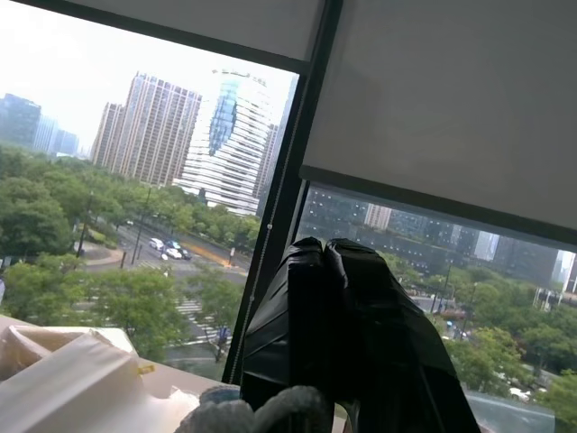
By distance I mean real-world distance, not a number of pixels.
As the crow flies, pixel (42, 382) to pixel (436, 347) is 383 millimetres.
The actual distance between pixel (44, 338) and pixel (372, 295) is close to 419 millimetres.
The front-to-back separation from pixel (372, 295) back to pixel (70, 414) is 245 millimetres.
